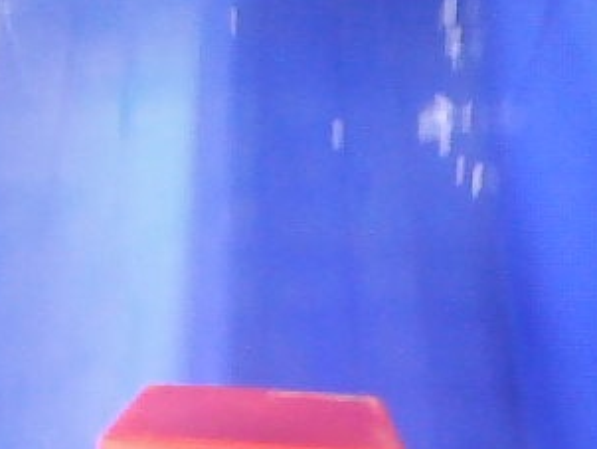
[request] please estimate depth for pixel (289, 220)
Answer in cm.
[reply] About 41.2 centimetres.
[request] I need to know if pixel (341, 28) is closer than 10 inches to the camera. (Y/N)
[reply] N
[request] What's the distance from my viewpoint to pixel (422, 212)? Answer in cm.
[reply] 41.5 centimetres, roughly.
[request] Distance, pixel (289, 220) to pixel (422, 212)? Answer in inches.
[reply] About 2.2 inches apart.
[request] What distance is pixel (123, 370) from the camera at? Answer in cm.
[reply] Looks like 36.8 centimetres.
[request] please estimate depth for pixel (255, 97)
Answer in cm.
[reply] About 45.4 centimetres.
